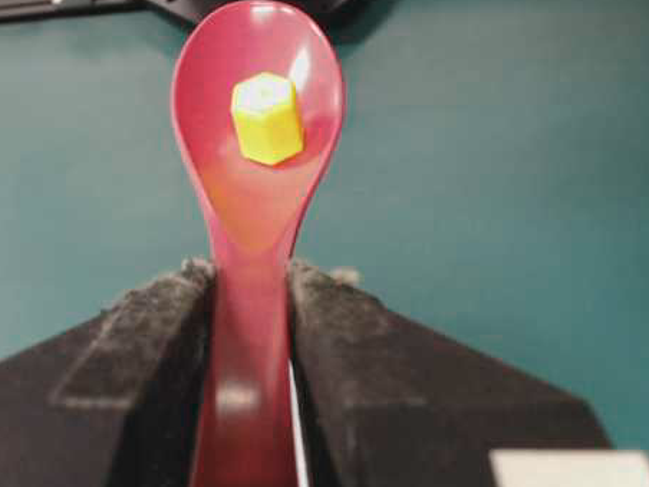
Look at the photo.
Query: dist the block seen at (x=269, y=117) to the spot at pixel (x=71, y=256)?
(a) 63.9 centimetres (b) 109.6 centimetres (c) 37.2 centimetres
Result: c
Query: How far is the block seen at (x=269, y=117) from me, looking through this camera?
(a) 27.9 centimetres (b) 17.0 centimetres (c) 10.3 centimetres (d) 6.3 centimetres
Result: b
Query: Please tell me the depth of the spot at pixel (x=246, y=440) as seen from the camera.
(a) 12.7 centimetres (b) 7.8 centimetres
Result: a
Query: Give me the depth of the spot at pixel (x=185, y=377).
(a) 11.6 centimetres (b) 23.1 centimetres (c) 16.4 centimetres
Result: a
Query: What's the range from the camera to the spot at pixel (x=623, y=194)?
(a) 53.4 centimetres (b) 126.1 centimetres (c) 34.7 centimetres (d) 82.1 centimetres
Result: a
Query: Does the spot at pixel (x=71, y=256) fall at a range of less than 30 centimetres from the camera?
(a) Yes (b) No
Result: b
